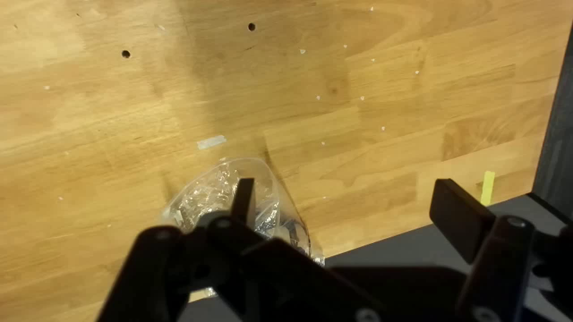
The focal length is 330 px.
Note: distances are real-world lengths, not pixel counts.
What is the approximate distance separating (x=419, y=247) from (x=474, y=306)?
2.452 ft

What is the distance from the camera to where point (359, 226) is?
2.029ft

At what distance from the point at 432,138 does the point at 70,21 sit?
1.790 ft

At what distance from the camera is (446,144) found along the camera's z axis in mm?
579

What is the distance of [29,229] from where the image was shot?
477 mm

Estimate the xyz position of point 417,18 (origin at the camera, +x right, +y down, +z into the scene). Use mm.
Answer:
(185, -205, 467)

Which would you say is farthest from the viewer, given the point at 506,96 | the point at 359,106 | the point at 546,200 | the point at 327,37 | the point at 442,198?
the point at 546,200

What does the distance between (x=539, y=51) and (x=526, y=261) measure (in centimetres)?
60.7

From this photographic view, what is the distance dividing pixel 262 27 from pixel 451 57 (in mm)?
295

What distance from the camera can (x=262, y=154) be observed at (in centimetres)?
50.5

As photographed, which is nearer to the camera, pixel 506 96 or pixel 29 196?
pixel 29 196

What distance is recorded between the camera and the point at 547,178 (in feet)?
6.021

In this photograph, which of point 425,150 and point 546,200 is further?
point 546,200

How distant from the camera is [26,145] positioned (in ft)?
1.392

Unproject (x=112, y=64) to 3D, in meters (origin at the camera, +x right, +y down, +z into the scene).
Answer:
(-0.216, -0.121, 0.406)

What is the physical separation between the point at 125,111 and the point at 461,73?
504 millimetres

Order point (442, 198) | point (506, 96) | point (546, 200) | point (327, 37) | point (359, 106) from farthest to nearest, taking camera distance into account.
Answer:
point (546, 200) → point (506, 96) → point (359, 106) → point (327, 37) → point (442, 198)

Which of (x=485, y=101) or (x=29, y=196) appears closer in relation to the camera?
(x=29, y=196)

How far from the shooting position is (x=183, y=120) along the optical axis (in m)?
0.455

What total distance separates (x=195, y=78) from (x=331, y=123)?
8.29 inches

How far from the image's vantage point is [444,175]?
0.612 metres

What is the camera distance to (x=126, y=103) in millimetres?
429

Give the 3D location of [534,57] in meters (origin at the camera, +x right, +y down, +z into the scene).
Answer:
(0.408, -0.175, 0.543)
